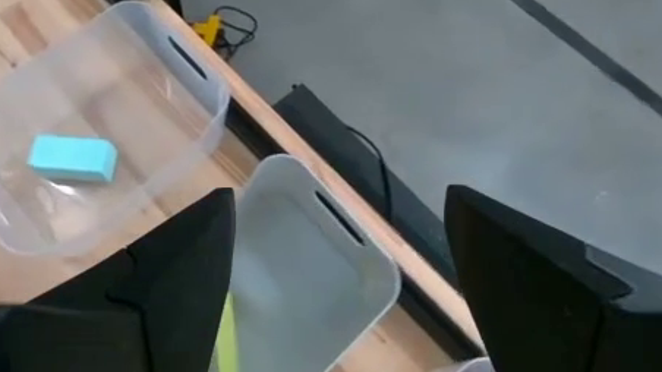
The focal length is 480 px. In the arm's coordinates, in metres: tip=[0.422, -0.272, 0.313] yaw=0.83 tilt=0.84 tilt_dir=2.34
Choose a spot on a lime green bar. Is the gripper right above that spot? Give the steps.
Lime green bar: pixel (227, 349)
Where the gripper would land: (284, 325)
Gap right in the picture ≈ -0.044 m
Gap up in the picture ≈ -0.020 m
Picture right, in the arm's axes = (cos(yaw), sin(yaw)) = (cos(0.83), sin(0.83)) = (0.675, 0.738)
Picture up, in the arm's axes = (-sin(yaw), cos(yaw)) = (-0.738, 0.675)
Move = gap right × picture right + gap up × picture up = -0.044 × (0.675, 0.738) + (-0.020) × (-0.738, 0.675) = (-0.015, -0.046) m
Target = tip + move = (0.422, -0.272) + (-0.015, -0.046) = (0.407, -0.318) m
Distance to move = √((-0.015)² + (-0.046)²) = 0.048 m
Lined up (within 0.02 m)? 0.048 ≥ 0.02, so no
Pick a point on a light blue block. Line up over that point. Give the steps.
Light blue block: pixel (68, 158)
Where the gripper would land: (284, 325)
Gap right in the picture ≈ -0.188 m
Gap up in the picture ≈ 0.124 m
Picture right, in the arm's axes = (cos(yaw), sin(yaw)) = (cos(0.83), sin(0.83)) = (0.675, 0.738)
Picture up, in the arm's axes = (-sin(yaw), cos(yaw)) = (-0.738, 0.675)
Move = gap right × picture right + gap up × picture up = -0.188 × (0.675, 0.738) + 0.124 × (-0.738, 0.675) = (-0.218, -0.055) m
Target = tip + move = (0.422, -0.272) + (-0.218, -0.055) = (0.204, -0.327) m
Distance to move = √((-0.218)² + (-0.055)²) = 0.225 m
Already lined up (within 0.02 m)? 0.225 ≥ 0.02, so no
